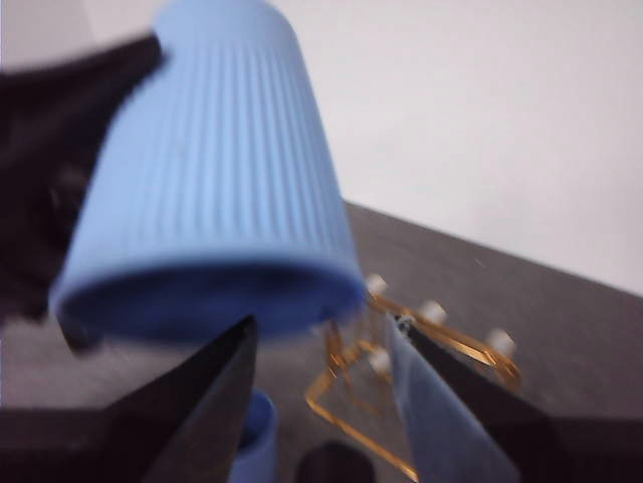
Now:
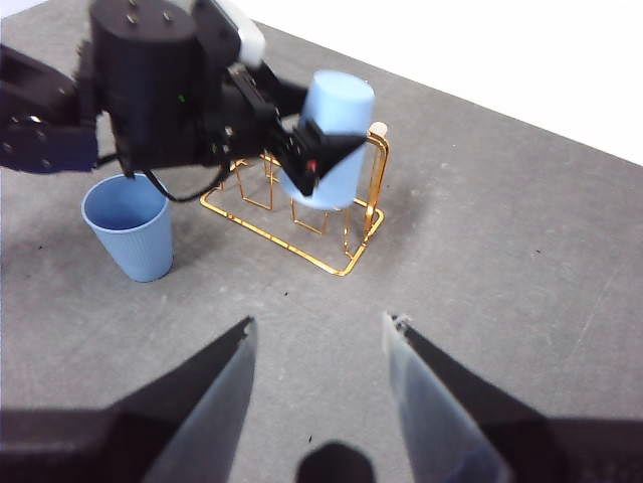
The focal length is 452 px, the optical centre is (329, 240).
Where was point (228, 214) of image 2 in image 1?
[335, 421]
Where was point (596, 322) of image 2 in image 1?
out of view
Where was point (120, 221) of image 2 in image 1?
hidden
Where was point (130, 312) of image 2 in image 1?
out of view
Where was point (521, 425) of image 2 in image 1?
on the gripper
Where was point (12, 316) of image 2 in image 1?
out of view
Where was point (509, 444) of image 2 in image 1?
on the gripper
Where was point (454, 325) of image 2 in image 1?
out of view
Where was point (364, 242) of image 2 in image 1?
hidden
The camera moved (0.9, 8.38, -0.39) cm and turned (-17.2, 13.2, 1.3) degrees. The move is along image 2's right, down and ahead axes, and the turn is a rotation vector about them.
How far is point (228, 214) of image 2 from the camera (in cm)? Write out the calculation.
Same point in image 1: (335, 421)
Lens distortion: small
Corrected for the turn = (335, 421) rotated by (17.2, -13.2, -1.3) degrees = (234, 279)
Disparity in y = 279 − 214 = 65 px
Pixels from centre = 279 − 240 = 39 px
Depth = (focal length × move down − pixels from centre × move ahead) ÷ disparity = (452 × 8.38 − 39 × (-0.39)) ÷ 65 = (3787.76 − (-15.21)) ÷ 65 = 3802.97 ÷ 65 = 58.5 cm
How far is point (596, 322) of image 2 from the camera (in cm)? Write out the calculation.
Same point in image 1: out of view, so can't triangulate
Depth ≈ 55.0 cm
